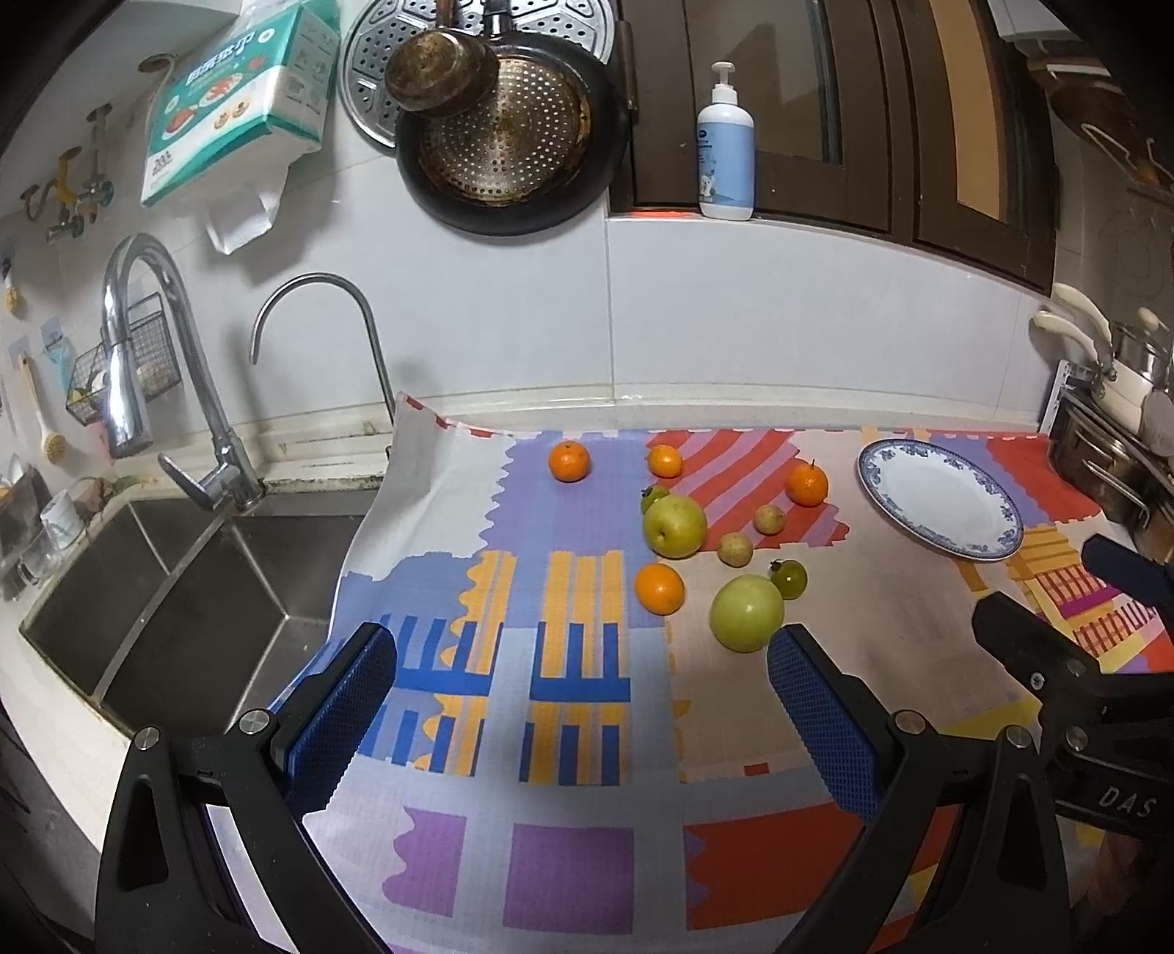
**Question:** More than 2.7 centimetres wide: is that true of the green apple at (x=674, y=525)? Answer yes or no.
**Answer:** yes

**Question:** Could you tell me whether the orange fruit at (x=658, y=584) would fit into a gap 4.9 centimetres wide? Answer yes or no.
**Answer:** yes

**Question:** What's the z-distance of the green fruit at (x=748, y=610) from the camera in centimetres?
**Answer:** 25.5 centimetres

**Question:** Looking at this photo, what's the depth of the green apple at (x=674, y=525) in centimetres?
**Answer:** 32.3 centimetres

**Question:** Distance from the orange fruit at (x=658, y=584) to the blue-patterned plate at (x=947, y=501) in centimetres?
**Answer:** 35.7 centimetres

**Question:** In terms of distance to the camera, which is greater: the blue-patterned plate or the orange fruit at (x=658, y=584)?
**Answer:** the blue-patterned plate

